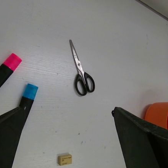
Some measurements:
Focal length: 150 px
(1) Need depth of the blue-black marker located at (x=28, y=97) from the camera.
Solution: About 328 millimeters.
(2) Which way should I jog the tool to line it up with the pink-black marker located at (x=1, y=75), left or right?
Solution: Left.
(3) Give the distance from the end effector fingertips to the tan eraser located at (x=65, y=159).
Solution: About 271 millimeters.
